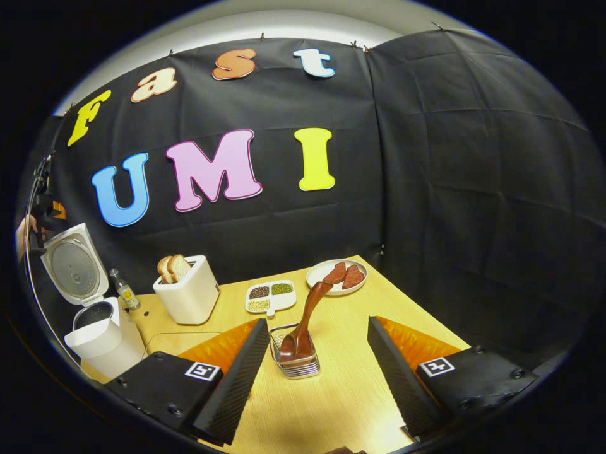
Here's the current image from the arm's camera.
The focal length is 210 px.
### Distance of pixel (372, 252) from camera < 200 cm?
Yes.

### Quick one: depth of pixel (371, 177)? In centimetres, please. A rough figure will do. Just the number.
90

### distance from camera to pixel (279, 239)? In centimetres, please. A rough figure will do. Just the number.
83

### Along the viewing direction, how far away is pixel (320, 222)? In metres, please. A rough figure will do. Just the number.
0.87

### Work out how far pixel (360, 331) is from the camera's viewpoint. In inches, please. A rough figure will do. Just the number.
16

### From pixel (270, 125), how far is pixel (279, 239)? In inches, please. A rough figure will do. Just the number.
21

